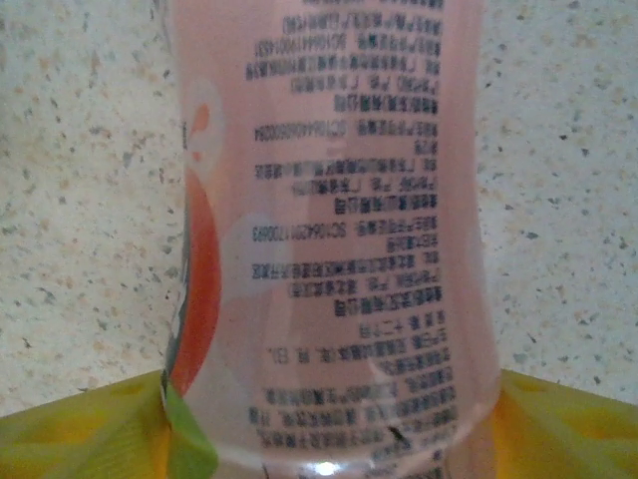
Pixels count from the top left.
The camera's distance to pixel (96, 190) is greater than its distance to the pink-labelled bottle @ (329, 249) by 5.7 cm.
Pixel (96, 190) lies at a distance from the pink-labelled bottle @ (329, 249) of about 8.9 cm.
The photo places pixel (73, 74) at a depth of 11.2 cm.
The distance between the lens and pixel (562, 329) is 12.4 cm.
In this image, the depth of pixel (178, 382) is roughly 6.4 cm.
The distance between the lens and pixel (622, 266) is 12.4 cm.
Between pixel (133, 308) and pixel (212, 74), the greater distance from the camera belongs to pixel (133, 308).
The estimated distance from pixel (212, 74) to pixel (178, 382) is 5.0 cm.
